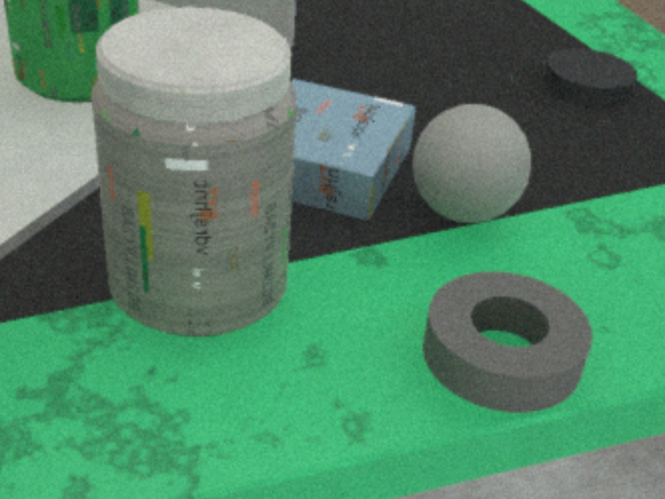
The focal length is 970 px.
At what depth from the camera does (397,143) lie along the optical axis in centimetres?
50.1

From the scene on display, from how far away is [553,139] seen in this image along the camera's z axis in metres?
0.561

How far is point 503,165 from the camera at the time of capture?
45.0cm

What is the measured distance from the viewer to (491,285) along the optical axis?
0.414m

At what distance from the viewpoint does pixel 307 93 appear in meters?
0.527

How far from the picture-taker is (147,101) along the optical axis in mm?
339

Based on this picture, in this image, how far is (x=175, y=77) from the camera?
33.9cm

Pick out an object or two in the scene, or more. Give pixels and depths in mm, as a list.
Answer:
- jar [195, 167]: 348 mm
- ball [471, 163]: 448 mm
